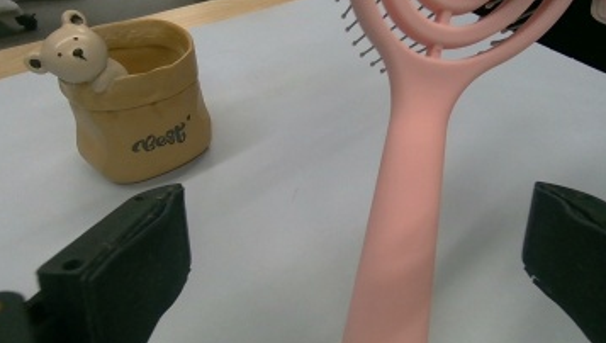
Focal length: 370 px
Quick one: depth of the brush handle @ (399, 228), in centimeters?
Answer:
11.5 centimeters.
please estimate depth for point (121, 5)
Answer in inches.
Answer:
67.9 inches.
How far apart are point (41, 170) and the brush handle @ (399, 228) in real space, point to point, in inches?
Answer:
9.8 inches.
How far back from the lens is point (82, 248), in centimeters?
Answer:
6.3 centimeters.
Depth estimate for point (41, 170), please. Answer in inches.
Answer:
10.0 inches.
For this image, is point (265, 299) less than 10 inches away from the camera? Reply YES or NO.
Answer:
YES.
